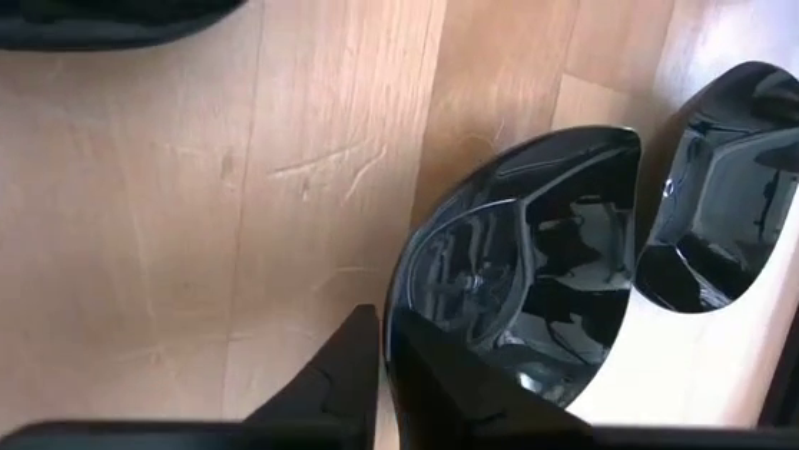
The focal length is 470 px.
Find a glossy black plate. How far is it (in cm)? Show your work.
Pixel: (733, 174)
Opposite edges: (689, 311), (767, 65)
Apparent size = √((767 - 689)² + (311 - 65)²) = 258 px
Actual size ≈ 8.7 cm
Depth = focal length · actual size / apparent size = 470 · 8.7 / 258 = 15.8 cm
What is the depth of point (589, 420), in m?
0.190
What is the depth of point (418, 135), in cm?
12.1
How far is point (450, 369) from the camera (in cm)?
7.3
